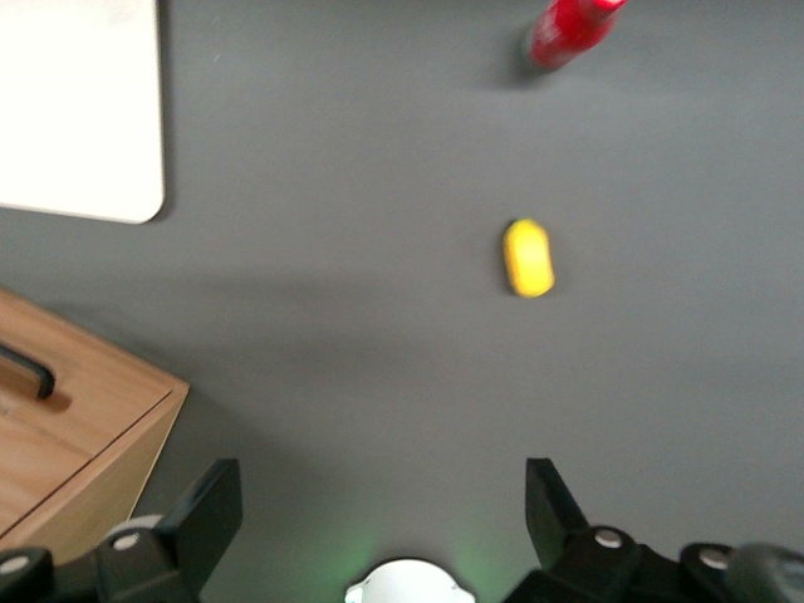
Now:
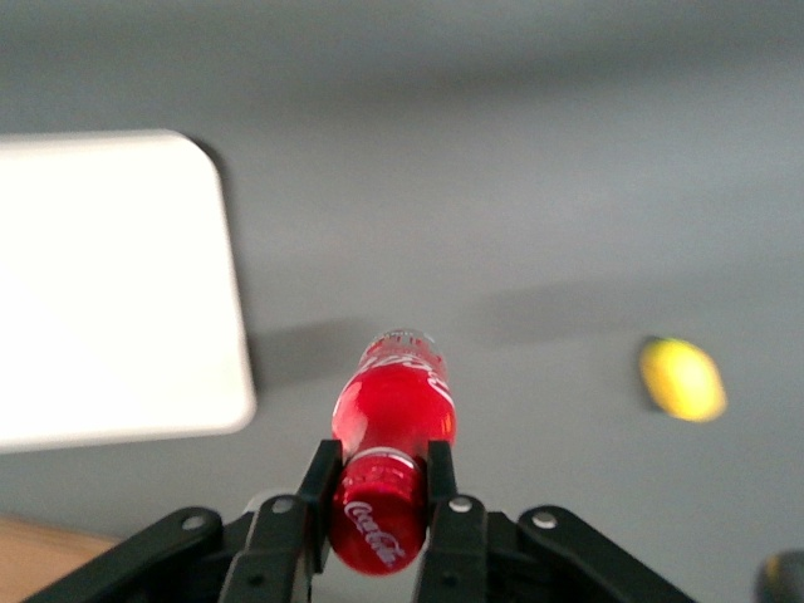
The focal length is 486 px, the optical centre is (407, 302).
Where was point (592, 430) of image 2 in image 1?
[455, 302]
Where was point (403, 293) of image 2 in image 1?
[302, 139]
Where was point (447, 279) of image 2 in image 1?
[340, 133]
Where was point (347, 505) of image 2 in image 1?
moved
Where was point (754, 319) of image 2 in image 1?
[614, 226]
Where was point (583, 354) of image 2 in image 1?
[453, 227]
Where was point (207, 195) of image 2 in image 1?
[151, 21]
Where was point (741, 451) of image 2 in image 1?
[592, 354]
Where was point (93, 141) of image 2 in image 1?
out of view
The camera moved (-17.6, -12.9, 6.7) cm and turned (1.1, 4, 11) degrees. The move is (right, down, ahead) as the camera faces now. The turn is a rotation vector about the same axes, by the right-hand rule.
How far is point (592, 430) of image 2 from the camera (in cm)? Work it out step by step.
Same point in image 1: (455, 302)
Lens distortion: small
Without the rotation = (455, 302) rotated by (-1.1, -4, -11) degrees = (421, 305)
Disparity in x = 421 − 592 = -171 px
Pixels from centre = 421 − 407 = 14 px
Depth = (focal length × move right − pixels from centre × move ahead) ÷ disparity = (486 × (-17.6) − 14 × 6.7) ÷ (-171) = (-8553.6 − 93.8) ÷ (-171) = -8647.4 ÷ (-171) = 50.6 cm
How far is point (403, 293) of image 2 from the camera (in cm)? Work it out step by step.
Same point in image 1: (302, 139)
Lens distortion: small
Without the rotation = (302, 139) rotated by (-1.1, -4, -11) degrees = (238, 173)
Disparity in x = 238 − 403 = -165 px
Pixels from centre = 238 − 407 = -169 px
Depth = (focal length × move right − pixels from centre × move ahead) ÷ disparity = (486 × (-17.6) − (-169) × 6.7) ÷ (-165) = (-8553.6 − (-1132.3)) ÷ (-165) = -7421.3 ÷ (-165) = 45.0 cm
